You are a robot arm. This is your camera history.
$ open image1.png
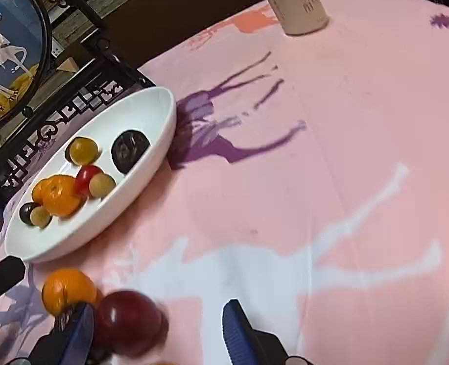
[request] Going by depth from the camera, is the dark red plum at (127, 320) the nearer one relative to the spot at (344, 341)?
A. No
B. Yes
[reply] A. No
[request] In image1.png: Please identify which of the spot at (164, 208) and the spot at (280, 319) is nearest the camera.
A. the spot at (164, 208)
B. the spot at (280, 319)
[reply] B. the spot at (280, 319)
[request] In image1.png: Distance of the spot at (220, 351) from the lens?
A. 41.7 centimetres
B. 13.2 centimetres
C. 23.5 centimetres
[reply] B. 13.2 centimetres
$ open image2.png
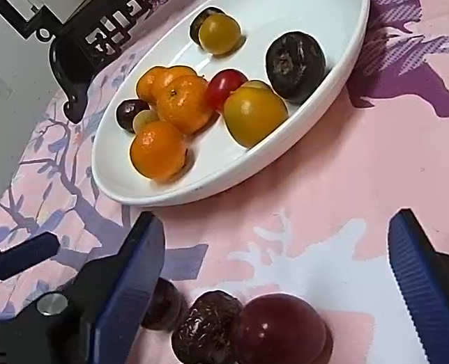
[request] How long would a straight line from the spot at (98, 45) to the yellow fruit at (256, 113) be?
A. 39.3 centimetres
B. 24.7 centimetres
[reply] A. 39.3 centimetres
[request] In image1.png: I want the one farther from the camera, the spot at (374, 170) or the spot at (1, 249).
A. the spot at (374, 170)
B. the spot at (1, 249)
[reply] B. the spot at (1, 249)
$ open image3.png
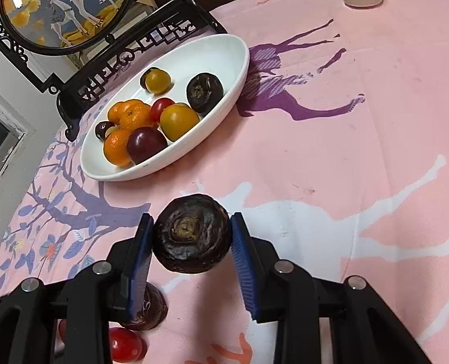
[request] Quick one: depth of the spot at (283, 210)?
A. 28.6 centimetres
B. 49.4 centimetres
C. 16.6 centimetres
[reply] C. 16.6 centimetres
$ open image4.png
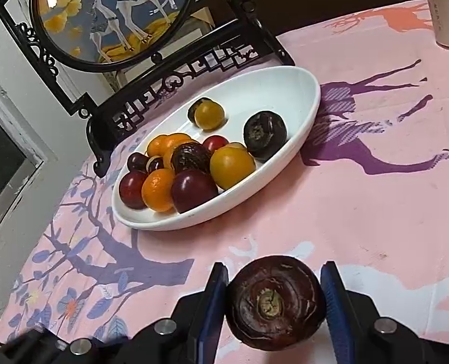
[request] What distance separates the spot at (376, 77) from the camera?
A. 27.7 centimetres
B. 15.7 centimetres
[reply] A. 27.7 centimetres
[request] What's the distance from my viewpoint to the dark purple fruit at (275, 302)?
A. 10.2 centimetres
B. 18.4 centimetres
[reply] A. 10.2 centimetres
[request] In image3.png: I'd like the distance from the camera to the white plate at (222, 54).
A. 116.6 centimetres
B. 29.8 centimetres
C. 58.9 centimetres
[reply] B. 29.8 centimetres
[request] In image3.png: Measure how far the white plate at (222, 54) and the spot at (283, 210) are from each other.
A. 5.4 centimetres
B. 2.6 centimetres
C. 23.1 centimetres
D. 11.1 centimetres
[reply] C. 23.1 centimetres
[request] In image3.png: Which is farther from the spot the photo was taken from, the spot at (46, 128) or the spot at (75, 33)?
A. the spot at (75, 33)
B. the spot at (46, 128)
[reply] B. the spot at (46, 128)
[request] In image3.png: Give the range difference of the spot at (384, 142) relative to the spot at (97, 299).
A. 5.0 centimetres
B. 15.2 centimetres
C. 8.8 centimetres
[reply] C. 8.8 centimetres
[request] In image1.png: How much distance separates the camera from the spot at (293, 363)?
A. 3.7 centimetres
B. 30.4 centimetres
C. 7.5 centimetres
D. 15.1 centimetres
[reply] C. 7.5 centimetres
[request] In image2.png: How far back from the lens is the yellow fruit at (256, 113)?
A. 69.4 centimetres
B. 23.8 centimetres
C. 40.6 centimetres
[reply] B. 23.8 centimetres
